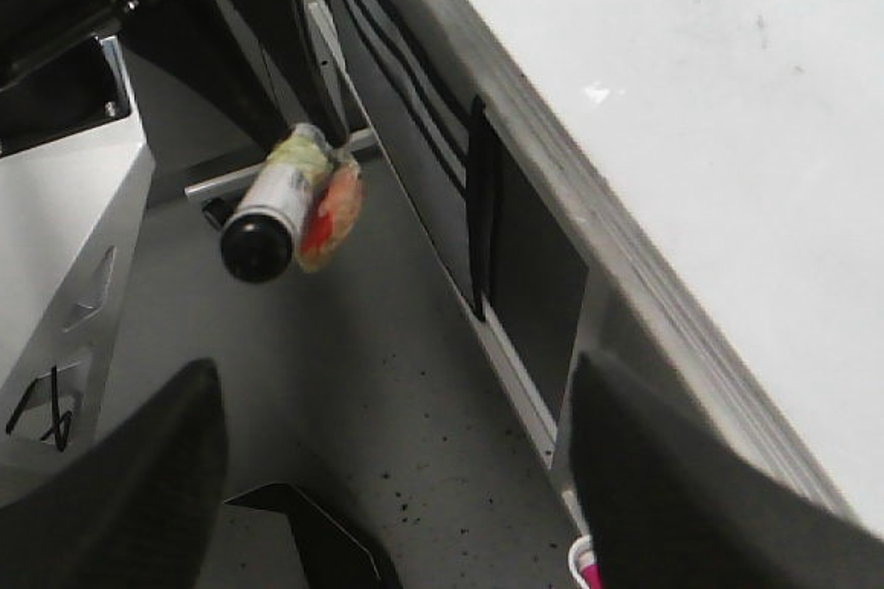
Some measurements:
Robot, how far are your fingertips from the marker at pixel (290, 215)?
The marker at pixel (290, 215) is 62 millimeters away.
